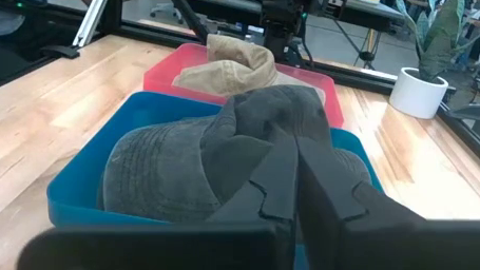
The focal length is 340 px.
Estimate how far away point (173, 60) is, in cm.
50.0
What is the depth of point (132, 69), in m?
0.60
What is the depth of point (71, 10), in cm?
77.9
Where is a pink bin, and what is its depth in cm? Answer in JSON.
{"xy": [188, 56], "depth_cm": 53.2}
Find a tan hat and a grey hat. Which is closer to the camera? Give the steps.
Tan hat: pixel (240, 71), depth ≈ 44.0 cm
Grey hat: pixel (184, 164), depth ≈ 22.8 cm
Comparison: 22.8 < 44.0
Closer to the camera: grey hat
